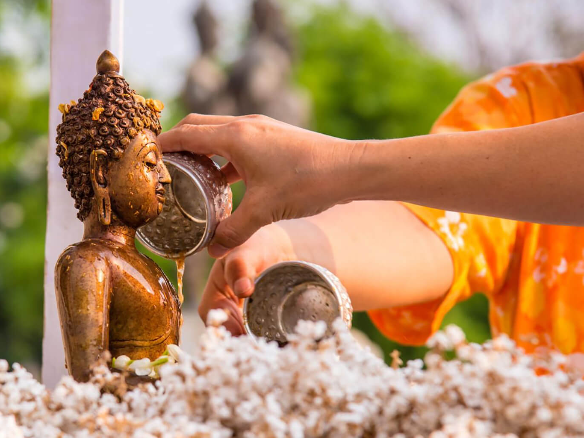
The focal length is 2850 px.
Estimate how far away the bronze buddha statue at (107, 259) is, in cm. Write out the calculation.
Opposite edges: (107, 49), (132, 360)
Actual span: about 20.4 cm
Span in pixels = sqrt((132 - 107)^2 + (360 - 49)^2) = 312 px
Distance from the camera = focal length * actual span / span in pixels = 2850 * 20.4 / 312 = 186.3 cm
